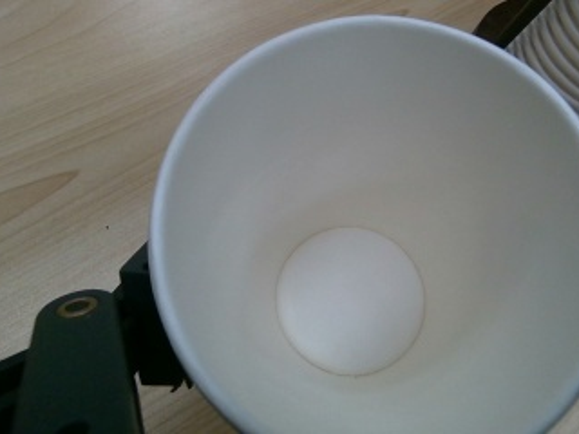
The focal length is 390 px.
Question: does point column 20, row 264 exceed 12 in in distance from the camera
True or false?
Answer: false

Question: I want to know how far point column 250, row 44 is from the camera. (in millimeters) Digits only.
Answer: 181

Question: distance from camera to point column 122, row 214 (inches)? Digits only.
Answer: 5.9

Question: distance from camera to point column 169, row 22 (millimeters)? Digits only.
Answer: 180

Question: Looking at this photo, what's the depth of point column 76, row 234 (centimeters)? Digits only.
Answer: 14.6

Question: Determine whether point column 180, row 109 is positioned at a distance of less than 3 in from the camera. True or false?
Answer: false

